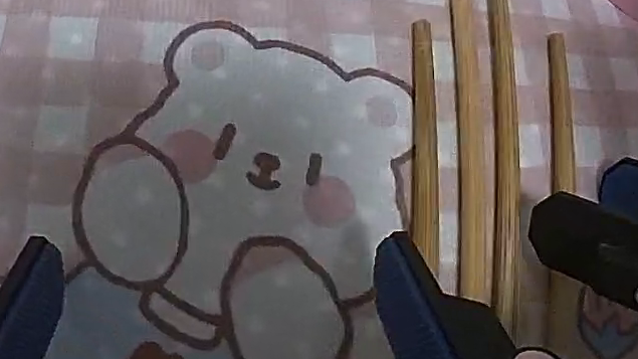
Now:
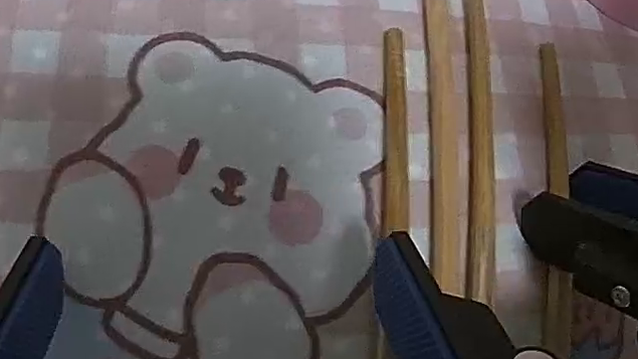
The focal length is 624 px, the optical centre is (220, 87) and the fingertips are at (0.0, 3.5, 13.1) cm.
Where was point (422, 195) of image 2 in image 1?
[451, 182]
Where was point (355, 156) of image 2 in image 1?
[386, 143]
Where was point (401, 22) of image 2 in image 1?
[428, 15]
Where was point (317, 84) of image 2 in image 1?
[349, 73]
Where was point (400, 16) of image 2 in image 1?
[427, 9]
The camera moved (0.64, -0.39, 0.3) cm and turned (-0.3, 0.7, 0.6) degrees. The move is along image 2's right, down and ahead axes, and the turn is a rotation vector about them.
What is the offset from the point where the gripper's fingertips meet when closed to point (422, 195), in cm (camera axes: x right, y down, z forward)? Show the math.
In image 1: (451, 182)
Lens distortion: too large to triangulate
Estimated depth ≈ 14.3 cm
Right of the camera ≈ 4.9 cm
Down from the camera ≈ 2.6 cm
From the fingertips = (right, down, depth) − fingertips = (4.9, 2.6, 14.3) − (0.0, 3.5, 13.1) = (4.9, -0.9, 1.2) cm
Would the fingertips close on that exact spot? maybe
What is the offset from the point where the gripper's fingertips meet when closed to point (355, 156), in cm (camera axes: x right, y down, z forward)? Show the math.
In image 1: (386, 143)
Lens distortion: too large to triangulate
Estimated depth ≈ 14.6 cm
Right of the camera = (x − centre x) × depth / focal length = (355 − 220) × 14.6 / 624 = 3.2 cm
Down from the camera = (y − centre y) × depth / focal length = (156 − 87) × 14.6 / 624 = 1.6 cm
From the fingertips = (right, down, depth) − fingertips = (3.2, 1.6, 14.6) − (0.0, 3.5, 13.1) = (3.2, -1.9, 1.5) cm
Would the fingertips close on that exact spot? no
